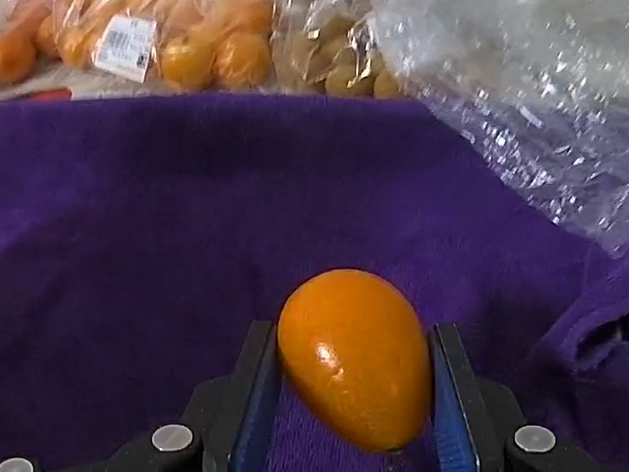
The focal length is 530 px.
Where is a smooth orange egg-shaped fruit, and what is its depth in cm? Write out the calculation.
Location: (354, 349)
Edge pixels: (302, 399), (419, 321)
Size in pixels = √((419 - 302)² + (399 - 321)²) = 141 px
Real size ≈ 2.9 cm
Depth = focal length · real size / size in pixels = 530 · 2.9 / 141 = 10.9 cm
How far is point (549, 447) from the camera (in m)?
0.073
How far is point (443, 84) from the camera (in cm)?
21.3
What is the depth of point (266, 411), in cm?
9.5
